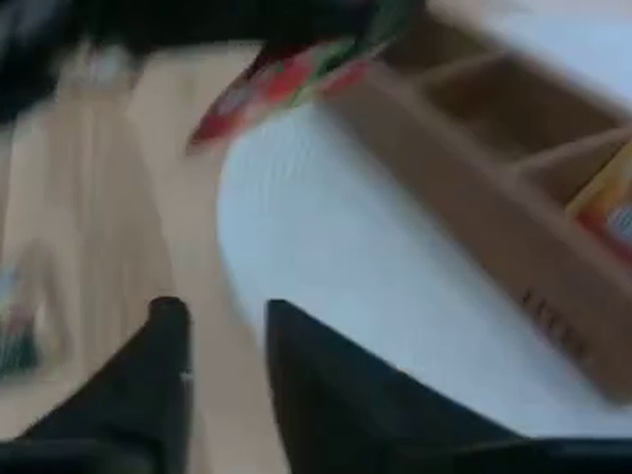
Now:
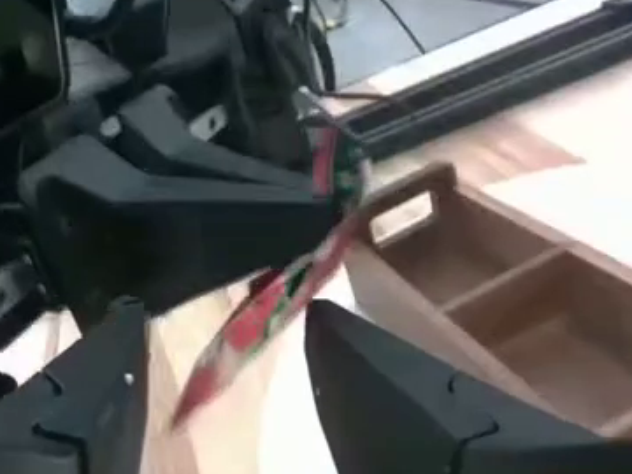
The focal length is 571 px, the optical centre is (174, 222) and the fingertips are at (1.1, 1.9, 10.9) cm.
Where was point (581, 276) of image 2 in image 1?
[517, 74]
